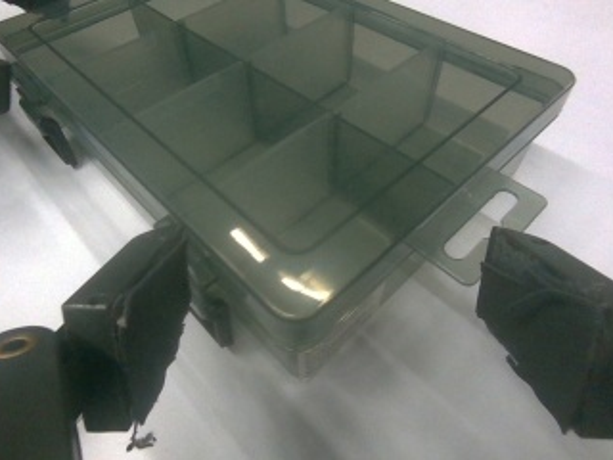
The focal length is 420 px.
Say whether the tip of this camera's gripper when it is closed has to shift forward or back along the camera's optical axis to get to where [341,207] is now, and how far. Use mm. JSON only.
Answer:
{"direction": "forward", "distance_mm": 54}

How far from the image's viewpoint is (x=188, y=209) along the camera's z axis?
0.113 metres

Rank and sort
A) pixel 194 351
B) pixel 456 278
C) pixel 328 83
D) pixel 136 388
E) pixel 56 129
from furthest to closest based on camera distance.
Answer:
1. pixel 328 83
2. pixel 56 129
3. pixel 194 351
4. pixel 456 278
5. pixel 136 388

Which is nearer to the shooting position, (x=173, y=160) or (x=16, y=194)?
(x=173, y=160)

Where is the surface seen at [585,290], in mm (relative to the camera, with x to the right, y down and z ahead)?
(41, 9, 62)

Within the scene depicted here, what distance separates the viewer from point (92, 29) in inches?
7.97

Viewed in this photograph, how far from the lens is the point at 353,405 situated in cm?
12.3

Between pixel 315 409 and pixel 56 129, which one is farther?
pixel 56 129

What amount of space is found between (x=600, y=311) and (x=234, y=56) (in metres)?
0.153

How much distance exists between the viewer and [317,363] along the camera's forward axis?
12.0 centimetres

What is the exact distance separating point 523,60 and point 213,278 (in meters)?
0.134

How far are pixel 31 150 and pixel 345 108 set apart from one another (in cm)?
15.9

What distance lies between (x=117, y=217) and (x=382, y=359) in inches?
4.68

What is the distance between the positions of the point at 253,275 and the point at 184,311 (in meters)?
0.019

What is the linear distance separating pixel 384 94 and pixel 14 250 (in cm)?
15.8

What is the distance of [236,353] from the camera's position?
0.133 meters

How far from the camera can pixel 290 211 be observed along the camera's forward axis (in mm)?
156

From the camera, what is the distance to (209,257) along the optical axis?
4.17 inches

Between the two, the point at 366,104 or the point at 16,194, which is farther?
the point at 16,194

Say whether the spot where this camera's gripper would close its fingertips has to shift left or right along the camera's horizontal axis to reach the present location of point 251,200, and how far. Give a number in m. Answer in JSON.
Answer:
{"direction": "left", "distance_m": 0.023}

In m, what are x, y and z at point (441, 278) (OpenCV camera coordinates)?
(0.047, 0.017, 0.148)

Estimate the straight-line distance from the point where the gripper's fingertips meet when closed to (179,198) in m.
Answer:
0.043

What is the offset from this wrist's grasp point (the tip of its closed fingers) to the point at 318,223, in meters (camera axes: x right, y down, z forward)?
(0.000, -0.009, 0.050)

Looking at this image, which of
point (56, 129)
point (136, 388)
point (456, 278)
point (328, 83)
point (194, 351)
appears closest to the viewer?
point (136, 388)

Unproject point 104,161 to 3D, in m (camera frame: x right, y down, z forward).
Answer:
(-0.073, -0.025, 0.148)

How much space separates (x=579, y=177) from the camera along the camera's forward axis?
0.573 feet

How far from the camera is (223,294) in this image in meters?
0.114
